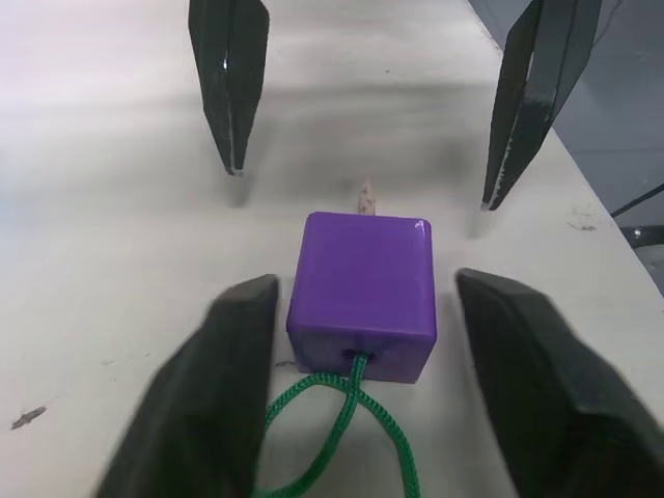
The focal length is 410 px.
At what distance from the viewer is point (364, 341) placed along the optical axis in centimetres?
8.2

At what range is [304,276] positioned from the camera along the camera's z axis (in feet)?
0.286

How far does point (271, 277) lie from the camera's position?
0.320 feet

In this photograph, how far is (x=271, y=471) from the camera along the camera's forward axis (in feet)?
0.284

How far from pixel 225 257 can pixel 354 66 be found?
10.9cm

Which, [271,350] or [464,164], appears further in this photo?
[464,164]

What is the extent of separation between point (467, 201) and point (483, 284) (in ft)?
0.163

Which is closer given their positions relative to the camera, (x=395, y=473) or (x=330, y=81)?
(x=395, y=473)

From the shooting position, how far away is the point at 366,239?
0.092 metres

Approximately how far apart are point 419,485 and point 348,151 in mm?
104

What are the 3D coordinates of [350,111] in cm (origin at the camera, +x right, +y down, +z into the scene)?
(0.7, -5.3, 15.8)

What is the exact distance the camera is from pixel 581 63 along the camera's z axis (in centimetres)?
9.6

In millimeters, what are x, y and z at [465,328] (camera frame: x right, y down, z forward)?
(34, 21, 105)

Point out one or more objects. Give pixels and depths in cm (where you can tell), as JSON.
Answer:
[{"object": "green lace", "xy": [332, 435]}, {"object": "purple cube", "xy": [363, 295], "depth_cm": 8.4}]

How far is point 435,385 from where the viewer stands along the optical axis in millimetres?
97

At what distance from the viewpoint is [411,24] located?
0.651 feet

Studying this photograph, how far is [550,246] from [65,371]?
0.447 ft

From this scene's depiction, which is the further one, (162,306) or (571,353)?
(162,306)
